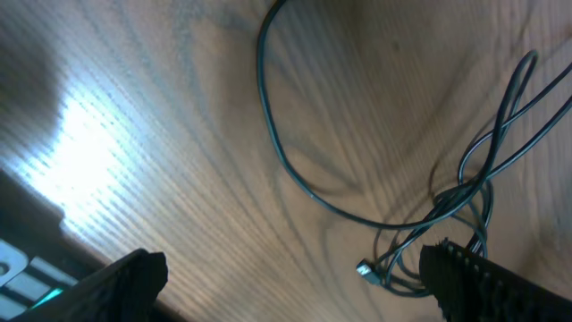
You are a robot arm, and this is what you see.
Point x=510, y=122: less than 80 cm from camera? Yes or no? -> yes
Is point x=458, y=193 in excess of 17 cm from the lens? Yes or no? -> yes
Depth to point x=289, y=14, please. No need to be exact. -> Estimated at 20 cm.
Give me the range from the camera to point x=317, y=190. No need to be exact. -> It's roughly 26 cm from the lens.
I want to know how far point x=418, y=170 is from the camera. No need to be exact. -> Somewhere near 29 cm.
